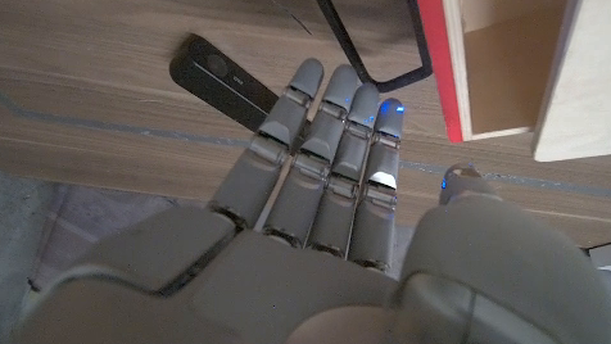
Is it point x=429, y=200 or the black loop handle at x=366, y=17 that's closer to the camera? Going with the black loop handle at x=366, y=17.
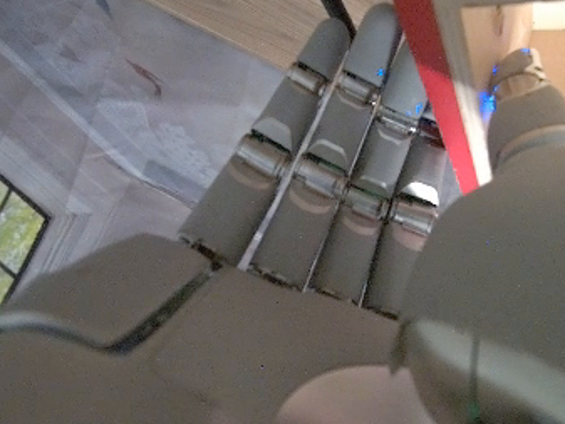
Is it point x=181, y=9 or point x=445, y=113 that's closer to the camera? Going with point x=445, y=113.
